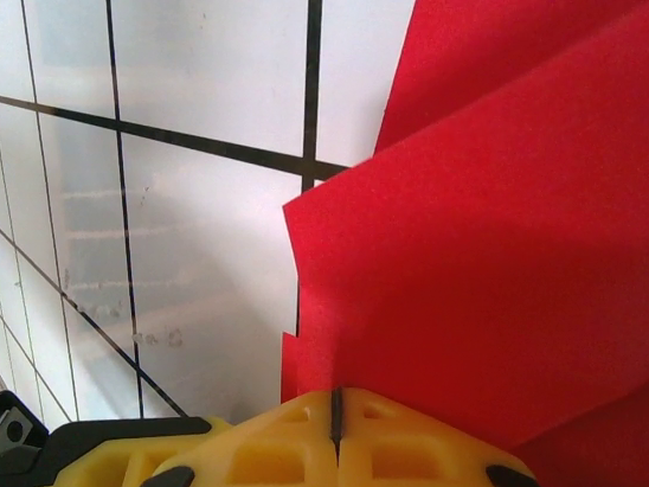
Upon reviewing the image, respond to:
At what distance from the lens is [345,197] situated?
80 mm

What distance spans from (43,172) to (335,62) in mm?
216

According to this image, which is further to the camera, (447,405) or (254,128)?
(254,128)

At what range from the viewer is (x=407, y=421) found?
0.247 feet

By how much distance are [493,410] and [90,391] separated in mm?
251

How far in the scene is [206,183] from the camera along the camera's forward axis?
0.131 m

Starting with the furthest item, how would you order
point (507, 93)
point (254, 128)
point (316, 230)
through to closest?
point (254, 128) > point (316, 230) > point (507, 93)

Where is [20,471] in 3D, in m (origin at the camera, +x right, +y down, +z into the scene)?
(-0.070, 0.053, 0.108)

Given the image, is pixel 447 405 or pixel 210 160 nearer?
pixel 447 405

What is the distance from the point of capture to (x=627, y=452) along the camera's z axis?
6.0 cm

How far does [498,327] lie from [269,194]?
0.064m

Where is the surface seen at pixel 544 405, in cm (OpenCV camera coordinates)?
(3.0, 2.2, 6.4)

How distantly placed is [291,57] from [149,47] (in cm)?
6.5

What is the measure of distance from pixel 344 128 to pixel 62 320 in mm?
252

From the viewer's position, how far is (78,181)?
0.682 feet

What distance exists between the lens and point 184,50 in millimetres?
126

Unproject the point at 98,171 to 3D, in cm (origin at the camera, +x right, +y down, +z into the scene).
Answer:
(-9.1, -2.9, 18.8)

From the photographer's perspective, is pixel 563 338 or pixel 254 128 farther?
pixel 254 128

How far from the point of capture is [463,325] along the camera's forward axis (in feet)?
0.228

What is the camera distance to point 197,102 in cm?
12.6

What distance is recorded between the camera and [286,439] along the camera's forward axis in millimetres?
71

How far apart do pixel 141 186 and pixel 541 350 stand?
0.140m

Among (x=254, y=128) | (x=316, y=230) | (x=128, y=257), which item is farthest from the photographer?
(x=128, y=257)
